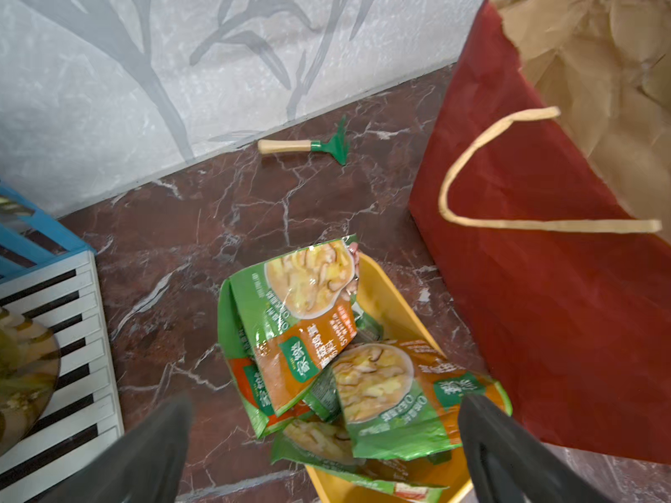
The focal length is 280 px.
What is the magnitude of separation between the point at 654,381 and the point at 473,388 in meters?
0.106

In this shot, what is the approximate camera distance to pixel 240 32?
0.399 metres

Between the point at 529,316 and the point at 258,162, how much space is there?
0.424 meters

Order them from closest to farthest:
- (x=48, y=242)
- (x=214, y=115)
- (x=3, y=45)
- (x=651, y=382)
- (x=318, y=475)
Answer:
(x=651, y=382) < (x=318, y=475) < (x=3, y=45) < (x=48, y=242) < (x=214, y=115)

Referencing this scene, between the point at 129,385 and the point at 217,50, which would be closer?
the point at 129,385

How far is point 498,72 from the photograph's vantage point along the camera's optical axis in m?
0.226

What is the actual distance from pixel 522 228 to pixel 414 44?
527 millimetres

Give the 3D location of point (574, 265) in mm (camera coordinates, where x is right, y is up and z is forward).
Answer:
(173, -10, 213)

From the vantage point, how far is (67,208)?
413 millimetres

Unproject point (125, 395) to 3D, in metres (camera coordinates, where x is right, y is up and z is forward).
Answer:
(-0.240, -0.153, 0.311)

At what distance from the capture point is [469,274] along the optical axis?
13.16 inches

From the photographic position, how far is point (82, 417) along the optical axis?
0.933 feet

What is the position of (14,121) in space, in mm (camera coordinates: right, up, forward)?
(-392, 148, 326)

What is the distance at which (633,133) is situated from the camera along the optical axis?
0.936 ft

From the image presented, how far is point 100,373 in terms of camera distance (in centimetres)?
30.3

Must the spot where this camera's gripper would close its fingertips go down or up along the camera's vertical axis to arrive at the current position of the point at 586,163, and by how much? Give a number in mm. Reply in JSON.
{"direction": "up", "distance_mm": 102}

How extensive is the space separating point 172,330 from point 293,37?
0.446 m

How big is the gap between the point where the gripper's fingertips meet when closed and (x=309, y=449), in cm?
16.5

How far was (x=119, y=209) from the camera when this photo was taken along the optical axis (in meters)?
0.417

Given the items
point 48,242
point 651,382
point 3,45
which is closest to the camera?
point 651,382

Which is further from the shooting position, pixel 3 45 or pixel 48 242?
pixel 48 242

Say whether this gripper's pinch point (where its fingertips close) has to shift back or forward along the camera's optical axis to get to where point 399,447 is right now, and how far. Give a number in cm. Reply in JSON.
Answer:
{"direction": "forward", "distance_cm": 9.4}

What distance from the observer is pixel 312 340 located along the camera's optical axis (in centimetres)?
27.9

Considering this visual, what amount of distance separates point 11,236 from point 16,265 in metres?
0.055

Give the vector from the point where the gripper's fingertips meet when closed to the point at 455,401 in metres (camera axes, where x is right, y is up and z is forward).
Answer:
(0.093, -0.055, 0.121)

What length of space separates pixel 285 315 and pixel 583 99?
367 mm
